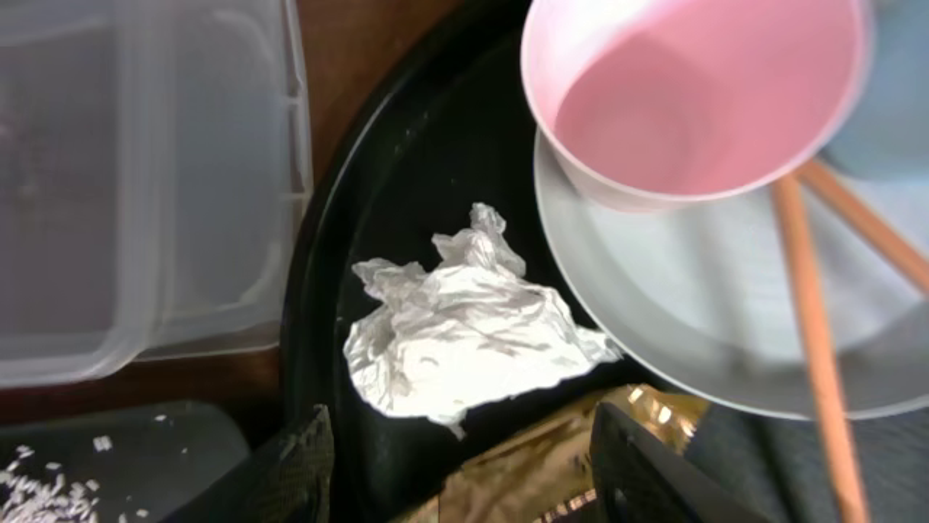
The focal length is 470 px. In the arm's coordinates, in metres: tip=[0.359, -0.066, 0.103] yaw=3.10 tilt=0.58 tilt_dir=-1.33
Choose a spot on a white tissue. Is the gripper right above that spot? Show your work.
White tissue: at (469, 340)
Going straight down, the gripper lands at: (499, 381)
Gap right in the picture ≈ -0.009 m
Gap up in the picture ≈ 0.014 m
Picture right, in the arm's axes = (cos(yaw), sin(yaw)) = (cos(3.10), sin(3.10)) = (-0.999, 0.042)
Picture up, in the arm's axes = (-sin(yaw), cos(yaw)) = (-0.042, -0.999)
Move = gap right × picture right + gap up × picture up = -0.009 × (-0.999, 0.042) + 0.014 × (-0.042, -0.999) = (0.008, -0.014) m
Target = tip + move = (0.359, -0.066) + (0.008, -0.014) = (0.367, -0.080) m
Distance to move = √(0.008² + (-0.014)²) = 0.016 m
Lined up (within 0.02 m)? 0.016 < 0.02, so yes
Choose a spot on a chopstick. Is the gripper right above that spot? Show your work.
Chopstick: at (788, 202)
Going straight down, the gripper lands at: (499, 381)
Gap right in the picture ≈ 0.097 m
Gap up in the picture ≈ 0.059 m
Picture right, in the arm's axes = (cos(yaw), sin(yaw)) = (cos(3.10), sin(3.10)) = (-0.999, 0.042)
Picture up, in the arm's axes = (-sin(yaw), cos(yaw)) = (-0.042, -0.999)
Move = gap right × picture right + gap up × picture up = 0.097 × (-0.999, 0.042) + 0.059 × (-0.042, -0.999) = (-0.099, -0.055) m
Target = tip + move = (0.359, -0.066) + (-0.099, -0.055) = (0.260, -0.121) m
Distance to move = √((-0.099)² + (-0.055)²) = 0.113 m
Lined up (within 0.02 m)? 0.113 ≥ 0.02, so no
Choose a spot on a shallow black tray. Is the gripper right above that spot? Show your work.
Shallow black tray: at (437, 146)
Going straight down, the gripper lands at: (499, 381)
Gap right in the picture ≈ -0.032 m
Gap up in the picture ≈ 0.098 m
Picture right, in the arm's axes = (cos(yaw), sin(yaw)) = (cos(3.10), sin(3.10)) = (-0.999, 0.042)
Picture up, in the arm's axes = (-sin(yaw), cos(yaw)) = (-0.042, -0.999)
Move = gap right × picture right + gap up × picture up = -0.032 × (-0.999, 0.042) + 0.098 × (-0.042, -0.999) = (0.028, -0.099) m
Target = tip + move = (0.359, -0.066) + (0.028, -0.099) = (0.387, -0.165) m
Distance to move = √(0.028² + (-0.099)²) = 0.103 m
Lined up (within 0.02 m)? 0.103 ≥ 0.02, so no
